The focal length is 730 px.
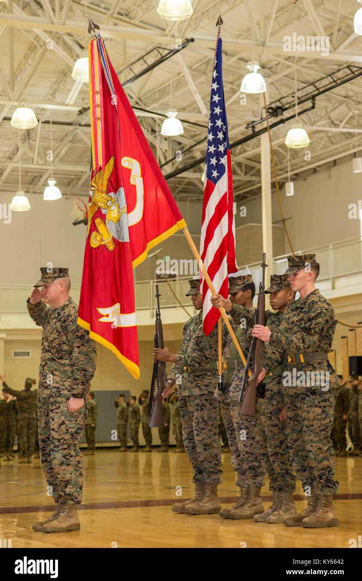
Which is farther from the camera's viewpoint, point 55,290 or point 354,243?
point 354,243

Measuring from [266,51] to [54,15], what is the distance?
3310 millimetres

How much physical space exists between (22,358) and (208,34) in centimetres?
1020

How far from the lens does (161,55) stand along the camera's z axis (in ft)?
49.1

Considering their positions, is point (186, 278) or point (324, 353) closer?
point (324, 353)

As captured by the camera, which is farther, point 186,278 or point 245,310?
point 186,278

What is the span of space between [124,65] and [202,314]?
909cm

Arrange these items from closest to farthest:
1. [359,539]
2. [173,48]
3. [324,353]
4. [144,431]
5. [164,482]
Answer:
[359,539], [324,353], [164,482], [173,48], [144,431]

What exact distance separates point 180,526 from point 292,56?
42.8 feet

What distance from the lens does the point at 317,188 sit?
21843mm

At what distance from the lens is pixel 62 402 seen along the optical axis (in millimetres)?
4606

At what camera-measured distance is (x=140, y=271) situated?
23761 mm

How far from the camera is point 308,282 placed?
485 cm

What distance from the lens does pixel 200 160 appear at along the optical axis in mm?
18318

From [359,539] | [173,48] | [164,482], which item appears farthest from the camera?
[173,48]

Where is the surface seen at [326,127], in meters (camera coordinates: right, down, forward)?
(3.43, -3.86, 17.26)

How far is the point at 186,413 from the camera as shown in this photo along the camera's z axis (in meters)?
5.70

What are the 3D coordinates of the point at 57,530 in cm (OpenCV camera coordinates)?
(-75, 145, 442)

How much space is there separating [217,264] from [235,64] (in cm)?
1196

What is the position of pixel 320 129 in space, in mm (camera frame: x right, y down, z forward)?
(3190, -3691, 16682)

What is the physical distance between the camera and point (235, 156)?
20.8 metres

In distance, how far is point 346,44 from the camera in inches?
466

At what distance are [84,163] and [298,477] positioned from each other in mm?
18466
